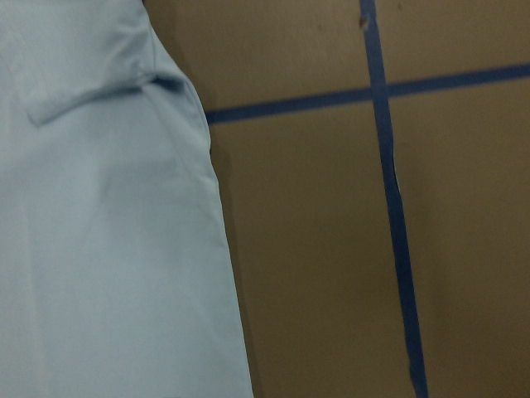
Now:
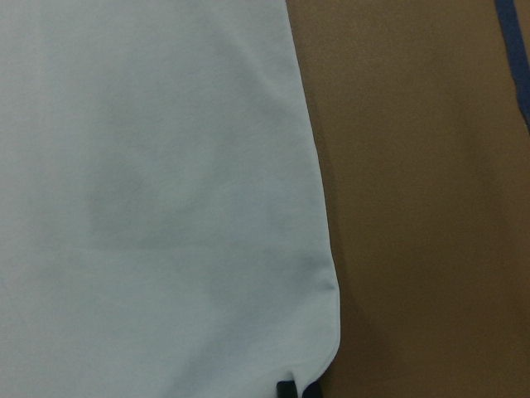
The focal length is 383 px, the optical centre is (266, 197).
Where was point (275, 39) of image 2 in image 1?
[222, 306]
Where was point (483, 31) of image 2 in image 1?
[389, 313]
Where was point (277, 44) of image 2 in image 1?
[223, 311]
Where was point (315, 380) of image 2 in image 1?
out of view
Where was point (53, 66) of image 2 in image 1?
[42, 318]
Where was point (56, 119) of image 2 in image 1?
[46, 363]
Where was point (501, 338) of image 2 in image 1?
out of view
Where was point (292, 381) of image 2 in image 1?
out of view
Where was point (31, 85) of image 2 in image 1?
[25, 333]
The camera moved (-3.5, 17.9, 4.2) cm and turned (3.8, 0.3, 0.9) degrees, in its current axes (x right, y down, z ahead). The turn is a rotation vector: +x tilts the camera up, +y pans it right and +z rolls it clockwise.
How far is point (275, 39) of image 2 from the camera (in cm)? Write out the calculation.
Same point in image 1: (222, 306)
Lens distortion: small
Corrected for the turn = (222, 306) rotated by (-3.8, -0.3, -0.9) degrees = (221, 335)
Disparity in y = 335 − 39 = 296 px
Pixels from centre = 335 − 197 = 138 px
Depth = (focal length × move down − pixels from centre × move ahead) ÷ disparity = (383 × 17.9 − 138 × 4.2) ÷ 296 = (6855.7 − 579.6) ÷ 296 = 6276.1 ÷ 296 = 21.2 cm
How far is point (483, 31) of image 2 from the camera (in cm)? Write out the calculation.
Same point in image 1: (389, 313)
Lens distortion: small
Corrected for the turn = (389, 313) rotated by (-3.8, -0.3, -0.9) degrees = (392, 339)
Disparity in y = 339 − 31 = 308 px
Pixels from centre = 339 − 197 = 142 px
Depth = (focal length × move down − pixels from centre × move ahead) ÷ disparity = (383 × 17.9 − 142 × 4.2) ÷ 308 = (6855.7 − 596.4) ÷ 308 = 6259.3 ÷ 308 = 20.3 cm
